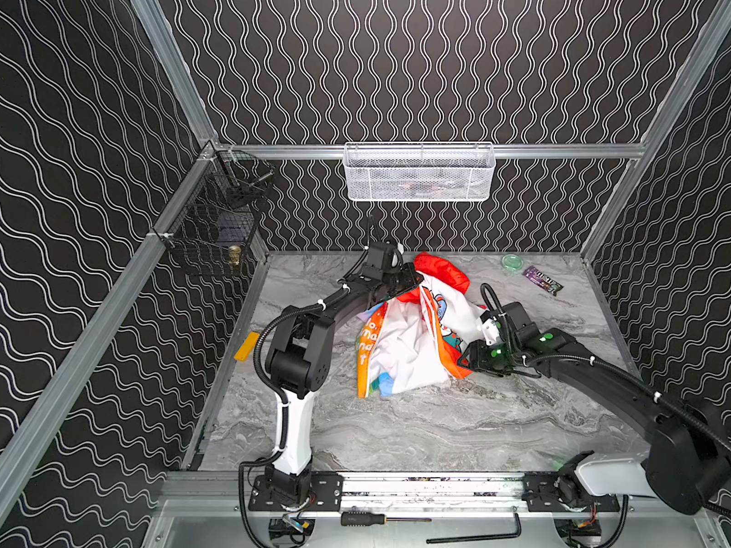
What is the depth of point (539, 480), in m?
0.768
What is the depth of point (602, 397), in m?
0.603
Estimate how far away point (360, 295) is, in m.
0.700
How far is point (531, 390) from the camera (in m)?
0.910
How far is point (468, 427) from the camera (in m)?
0.851
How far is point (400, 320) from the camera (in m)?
0.983
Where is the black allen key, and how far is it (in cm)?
(517, 518), 72.2 cm
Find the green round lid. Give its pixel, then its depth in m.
(514, 264), 1.180 m
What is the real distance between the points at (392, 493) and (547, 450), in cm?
37.9
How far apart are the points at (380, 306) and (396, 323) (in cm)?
8.9
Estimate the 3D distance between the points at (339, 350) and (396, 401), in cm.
22.1
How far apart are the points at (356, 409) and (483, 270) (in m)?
0.629
